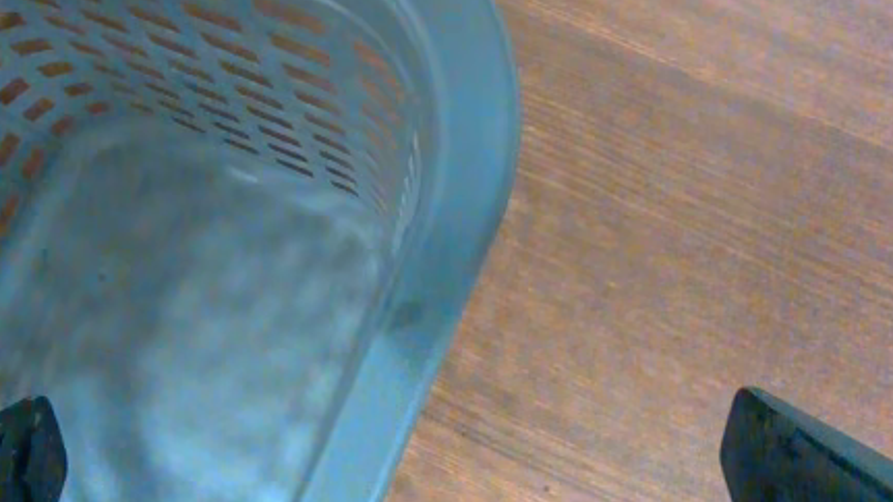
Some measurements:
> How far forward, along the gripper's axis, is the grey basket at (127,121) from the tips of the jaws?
0.333 m
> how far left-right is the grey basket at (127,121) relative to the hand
0.172 m to the left
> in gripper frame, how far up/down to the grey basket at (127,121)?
0.075 m down
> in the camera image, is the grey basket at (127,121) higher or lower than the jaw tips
higher
